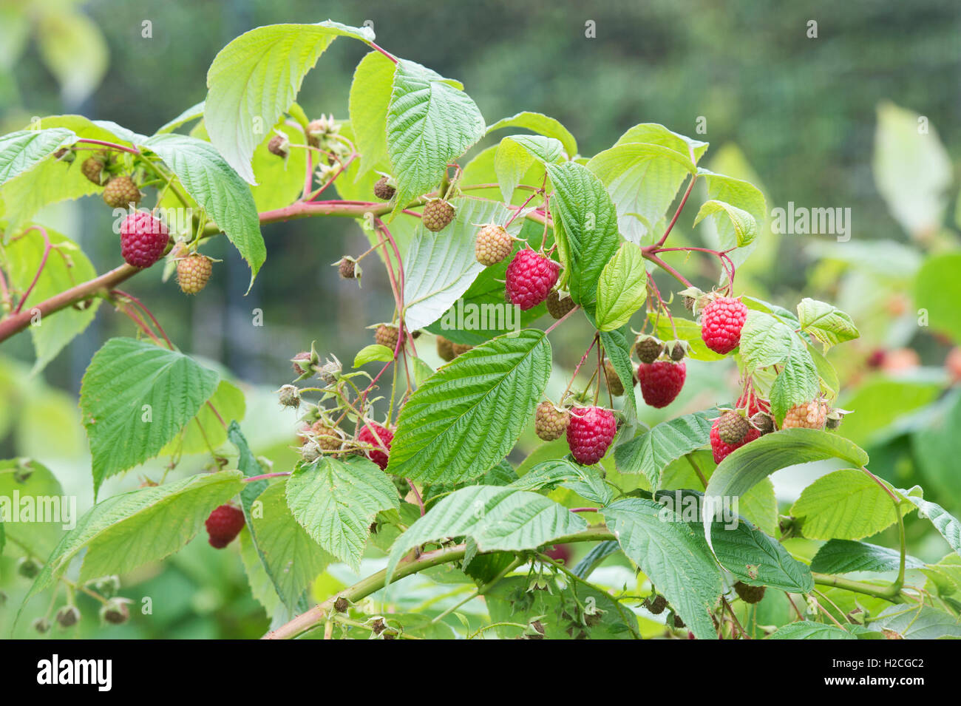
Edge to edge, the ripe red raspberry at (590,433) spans 1.7 cm.
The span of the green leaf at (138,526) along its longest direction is 9.8 cm.
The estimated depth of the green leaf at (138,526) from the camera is 51.9 cm.
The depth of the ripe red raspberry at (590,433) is 48.9 cm.
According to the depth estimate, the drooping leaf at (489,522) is 43.7 cm from the camera.
